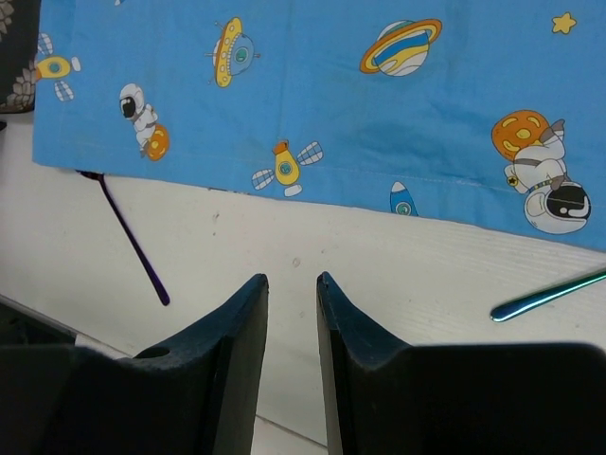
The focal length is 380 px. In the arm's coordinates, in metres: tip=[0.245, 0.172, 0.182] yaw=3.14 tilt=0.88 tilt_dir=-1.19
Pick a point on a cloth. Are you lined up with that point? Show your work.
Cloth: pixel (312, 95)
Going straight down, the gripper lands at: (381, 240)
Offset right in the picture ≈ -0.053 m
Offset up in the picture ≈ 0.115 m
Picture right, in the arm's axes = (cos(yaw), sin(yaw)) = (cos(3.14), sin(3.14)) = (-1.000, 0.002)
Picture up, in the arm's axes = (-sin(yaw), cos(yaw)) = (-0.002, -1.000)
Move = offset right × picture right + offset up × picture up = -0.053 × (-1.000, 0.002) + 0.115 × (-0.002, -1.000) = (0.053, -0.115) m
Goal = tip + move = (0.245, 0.172) + (0.053, -0.115) = (0.298, 0.057) m
Length of the move = √(0.053² + (-0.115)²) = 0.127 m
Lined up (within 0.02 m)? 0.127 ≥ 0.02, so no
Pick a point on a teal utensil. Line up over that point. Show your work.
Teal utensil: pixel (549, 294)
Going straight down, the gripper lands at: (381, 240)
Offset right in the picture ≈ 0.113 m
Offset up in the picture ≈ -0.033 m
Picture right, in the arm's axes = (cos(yaw), sin(yaw)) = (cos(3.14), sin(3.14)) = (-1.000, 0.002)
Picture up, in the arm's axes = (-sin(yaw), cos(yaw)) = (-0.002, -1.000)
Move = offset right × picture right + offset up × picture up = 0.113 × (-1.000, 0.002) + (-0.033) × (-0.002, -1.000) = (-0.113, 0.033) m
Goal = tip + move = (0.245, 0.172) + (-0.113, 0.033) = (0.132, 0.205) m
Length of the move = √((-0.113)² + 0.033²) = 0.118 m
Lined up before moving (within 0.02 m)? 0.118 ≥ 0.02, so no
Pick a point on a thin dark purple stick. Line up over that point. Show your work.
Thin dark purple stick: pixel (133, 242)
Going straight down, the gripper lands at: (381, 240)
Offset right in the picture ≈ -0.264 m
Offset up in the picture ≈ -0.009 m
Picture right, in the arm's axes = (cos(yaw), sin(yaw)) = (cos(3.14), sin(3.14)) = (-1.000, 0.002)
Picture up, in the arm's axes = (-sin(yaw), cos(yaw)) = (-0.002, -1.000)
Move = offset right × picture right + offset up × picture up = -0.264 × (-1.000, 0.002) + (-0.009) × (-0.002, -1.000) = (0.264, 0.008) m
Goal = tip + move = (0.245, 0.172) + (0.264, 0.008) = (0.509, 0.180) m
Length of the move = √(0.264² + 0.008²) = 0.264 m
Lined up before moving (within 0.02 m)? 0.264 ≥ 0.02, so no
